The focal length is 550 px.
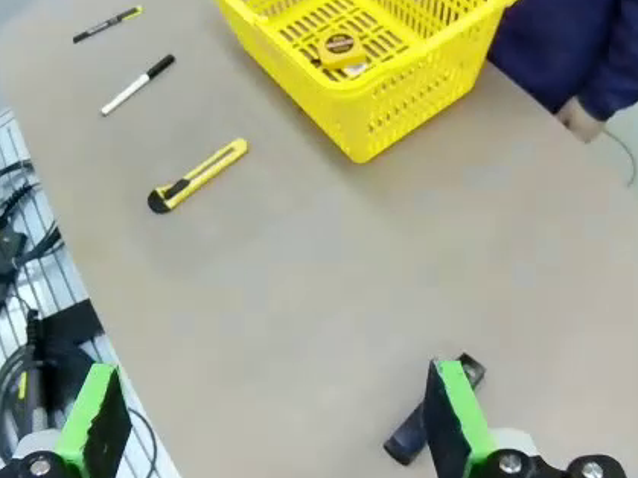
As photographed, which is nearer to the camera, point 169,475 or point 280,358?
point 280,358

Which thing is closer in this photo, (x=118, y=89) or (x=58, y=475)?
(x=58, y=475)

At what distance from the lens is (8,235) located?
0.842m

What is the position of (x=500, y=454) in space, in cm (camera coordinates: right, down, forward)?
(3.6, 4.2, 9.8)

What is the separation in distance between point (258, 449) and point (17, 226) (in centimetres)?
61.3

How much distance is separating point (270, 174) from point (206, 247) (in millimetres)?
118

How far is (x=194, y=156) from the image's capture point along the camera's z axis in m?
0.695

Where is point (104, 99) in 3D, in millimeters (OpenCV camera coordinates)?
(-319, -207, 763)

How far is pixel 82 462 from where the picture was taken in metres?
0.098

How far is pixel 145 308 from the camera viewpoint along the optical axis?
61.4 cm

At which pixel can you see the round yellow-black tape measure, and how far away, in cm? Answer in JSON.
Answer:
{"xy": [340, 47], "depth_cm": 70.1}

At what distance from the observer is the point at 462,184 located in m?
0.627

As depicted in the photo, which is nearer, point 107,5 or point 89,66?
point 89,66

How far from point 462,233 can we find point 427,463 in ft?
0.818

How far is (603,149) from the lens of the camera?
163.2 centimetres

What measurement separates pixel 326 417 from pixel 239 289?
172 mm

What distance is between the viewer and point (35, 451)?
0.309 ft

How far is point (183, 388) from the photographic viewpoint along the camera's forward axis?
56.8 cm
